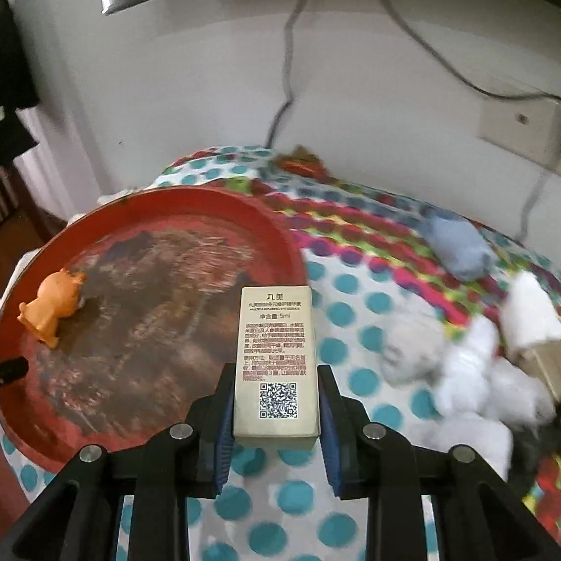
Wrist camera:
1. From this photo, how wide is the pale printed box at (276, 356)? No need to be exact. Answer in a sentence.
Side to side, the width of the pale printed box at (276, 356) is about 28 mm.
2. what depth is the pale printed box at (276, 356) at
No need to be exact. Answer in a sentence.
The distance between the camera and the pale printed box at (276, 356) comes out to 107 mm.
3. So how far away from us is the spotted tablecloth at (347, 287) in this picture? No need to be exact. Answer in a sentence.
The spotted tablecloth at (347, 287) has a depth from the camera of 274 mm.
